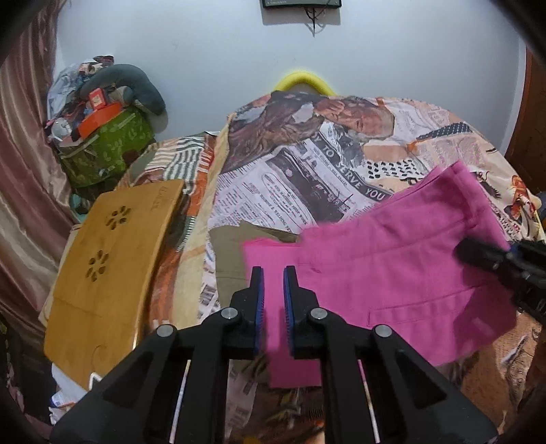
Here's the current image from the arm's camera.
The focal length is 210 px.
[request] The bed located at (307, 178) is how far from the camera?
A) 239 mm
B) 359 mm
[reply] B) 359 mm
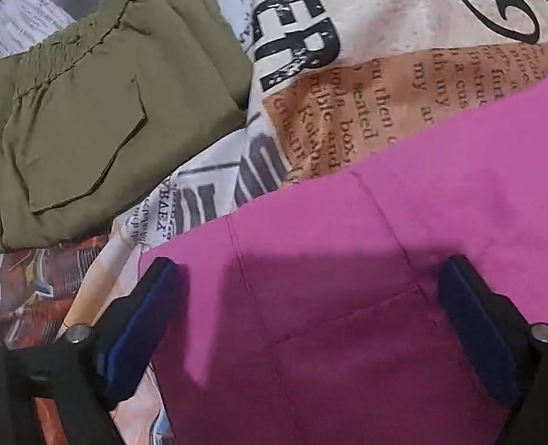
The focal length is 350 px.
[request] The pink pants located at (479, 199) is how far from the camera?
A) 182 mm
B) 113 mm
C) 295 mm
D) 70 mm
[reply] B) 113 mm
